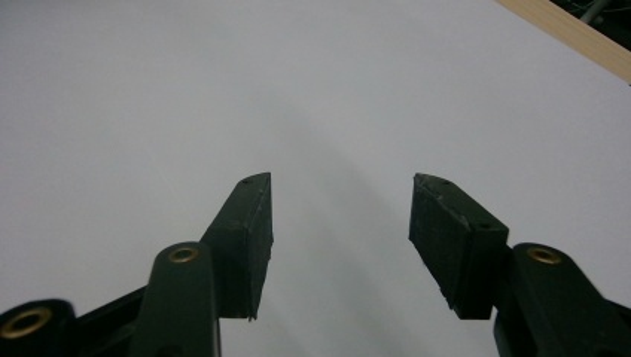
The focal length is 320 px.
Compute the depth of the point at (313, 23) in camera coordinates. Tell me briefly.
About 308 mm from the camera.

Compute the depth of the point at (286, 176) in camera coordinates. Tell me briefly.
About 228 mm from the camera.

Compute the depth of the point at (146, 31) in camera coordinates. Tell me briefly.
About 287 mm from the camera.

